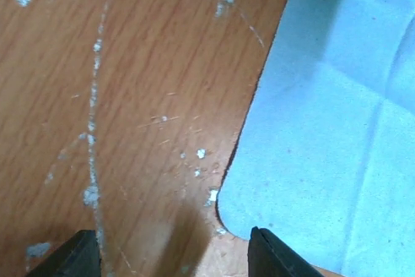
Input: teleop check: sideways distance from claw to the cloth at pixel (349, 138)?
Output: Right 2.7 inches.
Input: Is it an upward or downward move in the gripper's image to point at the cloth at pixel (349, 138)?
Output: Up.
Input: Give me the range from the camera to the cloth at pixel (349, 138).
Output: 5.1 inches.
